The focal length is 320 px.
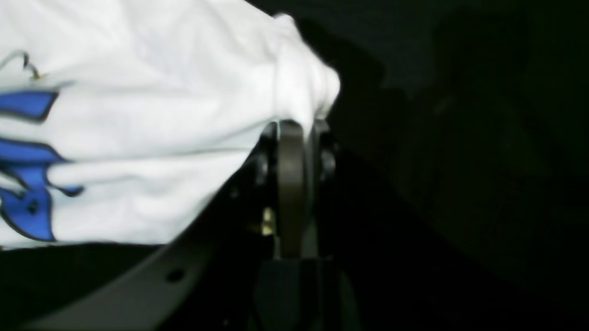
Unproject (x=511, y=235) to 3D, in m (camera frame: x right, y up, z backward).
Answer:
(0.121, -0.039, -0.176)

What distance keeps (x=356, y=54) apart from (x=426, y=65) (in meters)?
0.040

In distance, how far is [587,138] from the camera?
16.3cm

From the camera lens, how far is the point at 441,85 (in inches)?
6.96

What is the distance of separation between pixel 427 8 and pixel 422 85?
0.143ft

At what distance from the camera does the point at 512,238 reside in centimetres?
17.6

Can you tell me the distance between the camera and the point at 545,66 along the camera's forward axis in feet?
0.539

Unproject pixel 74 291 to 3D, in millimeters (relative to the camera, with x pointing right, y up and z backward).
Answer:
(-165, -94, -248)

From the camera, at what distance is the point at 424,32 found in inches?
6.94

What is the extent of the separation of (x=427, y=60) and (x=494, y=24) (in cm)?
3.9

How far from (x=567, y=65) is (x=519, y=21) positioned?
0.112 feet

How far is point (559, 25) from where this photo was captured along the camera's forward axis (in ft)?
0.529

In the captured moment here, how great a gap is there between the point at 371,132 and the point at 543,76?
95 mm

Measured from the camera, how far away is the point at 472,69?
17.2 cm

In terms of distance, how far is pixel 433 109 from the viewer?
0.179 metres

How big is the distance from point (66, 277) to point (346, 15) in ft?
0.899

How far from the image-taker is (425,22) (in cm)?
17.6

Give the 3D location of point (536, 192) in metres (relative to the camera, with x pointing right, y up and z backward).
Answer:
(0.133, -0.015, -0.171)
